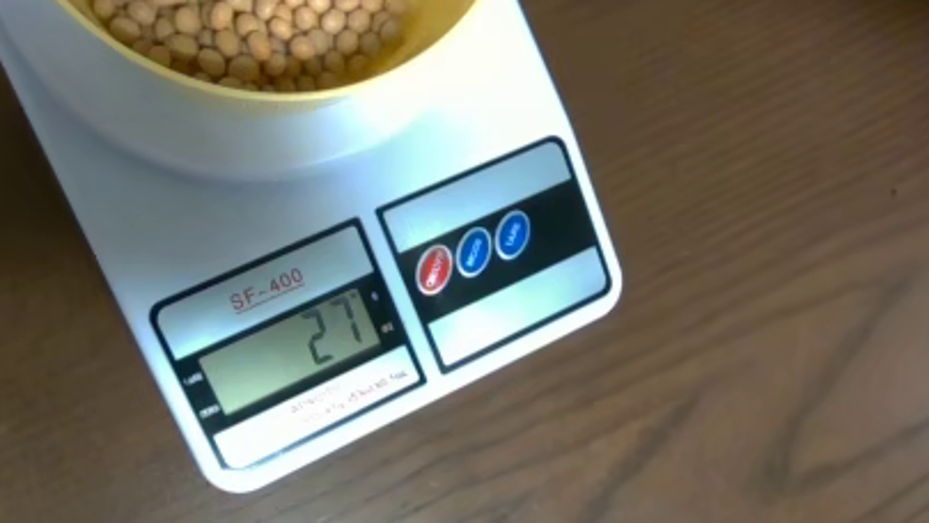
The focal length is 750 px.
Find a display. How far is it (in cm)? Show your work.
Location: (326, 336)
Edge pixels: (213, 386), (367, 316)
Apparent span = √((367 − 213)² + (386 − 316)²) = 169 px
Real span ≈ 5.0 cm
Depth = focal length × real span ÷ apparent span = 750 × 5.0 ÷ 169 = 22.2 cm
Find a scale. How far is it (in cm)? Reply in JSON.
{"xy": [336, 285], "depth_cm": 22.3}
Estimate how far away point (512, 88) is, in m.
0.235
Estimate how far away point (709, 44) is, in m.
0.279
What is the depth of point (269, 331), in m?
0.219
